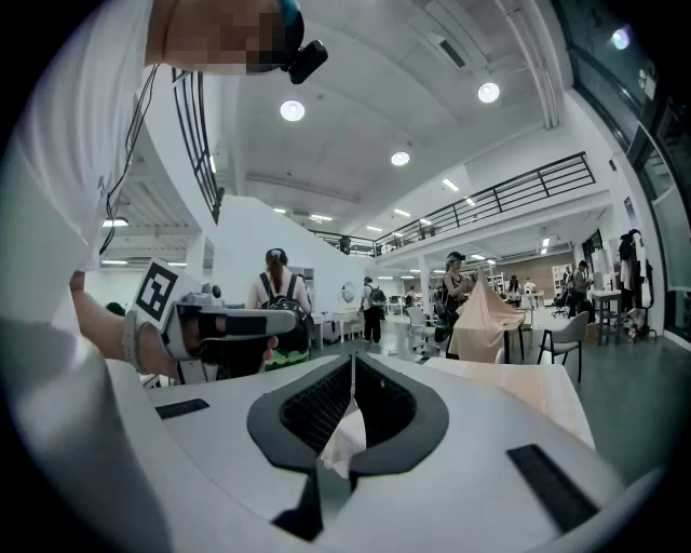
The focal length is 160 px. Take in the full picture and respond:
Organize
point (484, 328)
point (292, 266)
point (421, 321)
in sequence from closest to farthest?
point (484, 328) < point (421, 321) < point (292, 266)

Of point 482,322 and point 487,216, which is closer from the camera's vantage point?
point 482,322

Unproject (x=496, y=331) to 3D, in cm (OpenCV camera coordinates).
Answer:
(126.6, 48.6, 114.8)

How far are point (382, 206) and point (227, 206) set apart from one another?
5835mm

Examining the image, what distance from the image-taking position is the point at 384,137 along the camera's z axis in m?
4.195

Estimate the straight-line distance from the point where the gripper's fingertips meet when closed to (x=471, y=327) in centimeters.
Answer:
177.4

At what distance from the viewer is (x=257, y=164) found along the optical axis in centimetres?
483.1

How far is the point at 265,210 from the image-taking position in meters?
3.530

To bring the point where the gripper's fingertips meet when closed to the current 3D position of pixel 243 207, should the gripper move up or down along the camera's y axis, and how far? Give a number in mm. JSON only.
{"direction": "up", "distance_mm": 1701}

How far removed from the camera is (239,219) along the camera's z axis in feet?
10.620

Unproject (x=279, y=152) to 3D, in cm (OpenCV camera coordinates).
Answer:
(-257.0, -423.0, 448.9)

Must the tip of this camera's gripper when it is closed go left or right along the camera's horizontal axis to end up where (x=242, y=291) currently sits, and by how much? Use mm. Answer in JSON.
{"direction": "left", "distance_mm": 2399}

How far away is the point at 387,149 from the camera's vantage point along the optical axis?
4669 millimetres

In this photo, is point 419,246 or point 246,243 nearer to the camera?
point 246,243

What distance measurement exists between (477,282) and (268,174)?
742.5cm

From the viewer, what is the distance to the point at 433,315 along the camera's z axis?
486.8cm

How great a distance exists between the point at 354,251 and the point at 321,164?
3715mm

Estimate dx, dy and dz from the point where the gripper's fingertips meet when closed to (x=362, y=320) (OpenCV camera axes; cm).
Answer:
(21.8, 112.4, 421.3)

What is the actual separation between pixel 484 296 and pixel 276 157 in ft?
22.483

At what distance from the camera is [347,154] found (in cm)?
492.2

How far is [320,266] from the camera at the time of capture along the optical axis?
4202 mm

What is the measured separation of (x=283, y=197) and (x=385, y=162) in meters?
4.804

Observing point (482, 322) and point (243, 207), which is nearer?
point (482, 322)

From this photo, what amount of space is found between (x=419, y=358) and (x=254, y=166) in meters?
7.777

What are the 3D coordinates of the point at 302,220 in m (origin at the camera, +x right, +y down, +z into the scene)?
(-2.900, -3.144, 8.679)

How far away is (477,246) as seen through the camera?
4271 mm

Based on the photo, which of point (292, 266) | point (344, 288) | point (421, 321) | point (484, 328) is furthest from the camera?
point (344, 288)
